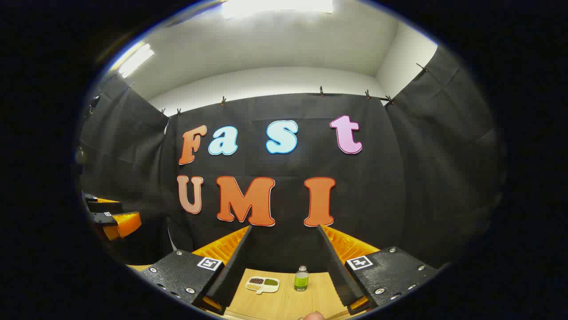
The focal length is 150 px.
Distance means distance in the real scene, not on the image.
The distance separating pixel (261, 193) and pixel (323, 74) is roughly 2469 mm.
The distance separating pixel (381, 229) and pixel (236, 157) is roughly 998 mm.
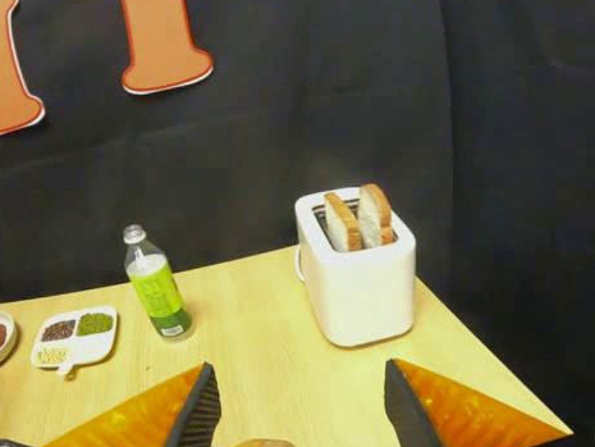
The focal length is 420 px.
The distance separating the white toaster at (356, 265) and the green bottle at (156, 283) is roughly 272 mm.
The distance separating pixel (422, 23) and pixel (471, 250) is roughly 568 mm.
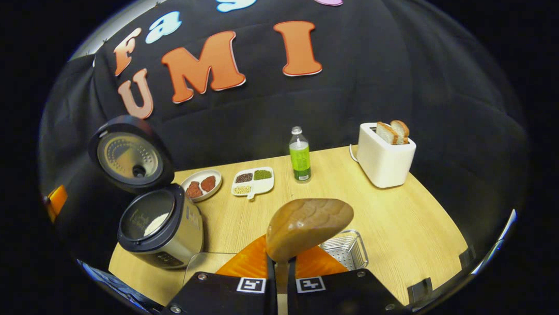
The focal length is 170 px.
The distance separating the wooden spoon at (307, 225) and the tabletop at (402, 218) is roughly 414 mm.
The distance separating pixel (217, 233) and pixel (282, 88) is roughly 634 mm.
